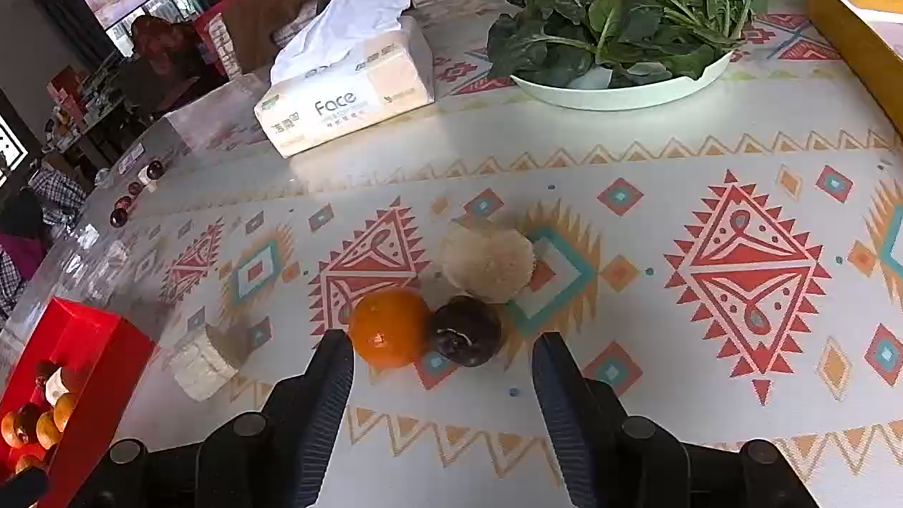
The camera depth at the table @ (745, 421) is 110 millimeters.
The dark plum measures 29 millimeters across.
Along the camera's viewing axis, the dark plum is 157 millimeters out.
